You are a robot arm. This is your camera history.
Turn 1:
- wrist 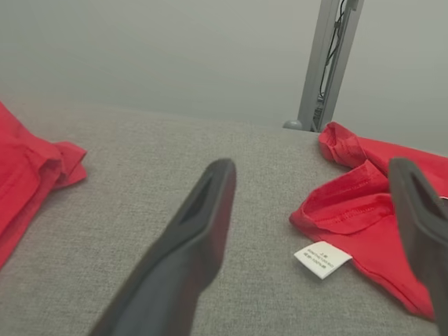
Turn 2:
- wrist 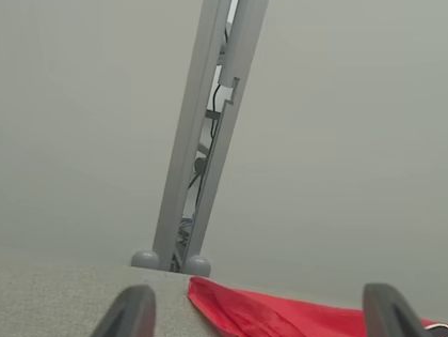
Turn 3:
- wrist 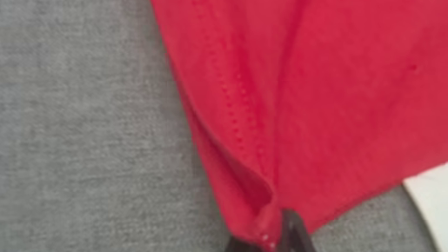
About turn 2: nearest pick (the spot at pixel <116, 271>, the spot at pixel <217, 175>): the spot at pixel <116, 271>
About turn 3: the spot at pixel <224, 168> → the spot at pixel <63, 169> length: 35 millimetres
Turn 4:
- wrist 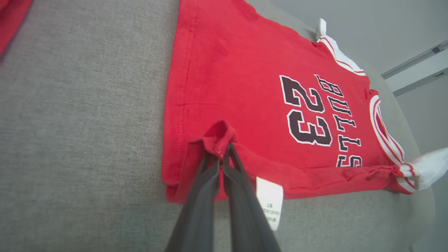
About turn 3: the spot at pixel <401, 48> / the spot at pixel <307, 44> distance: 26 millimetres
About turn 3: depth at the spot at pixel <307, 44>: 115 millimetres
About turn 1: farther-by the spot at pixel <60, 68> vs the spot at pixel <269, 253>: 472 millimetres
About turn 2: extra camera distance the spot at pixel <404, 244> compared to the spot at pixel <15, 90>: 146 millimetres
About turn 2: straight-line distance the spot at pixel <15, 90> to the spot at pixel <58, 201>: 146 millimetres
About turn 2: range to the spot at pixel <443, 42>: 706 millimetres
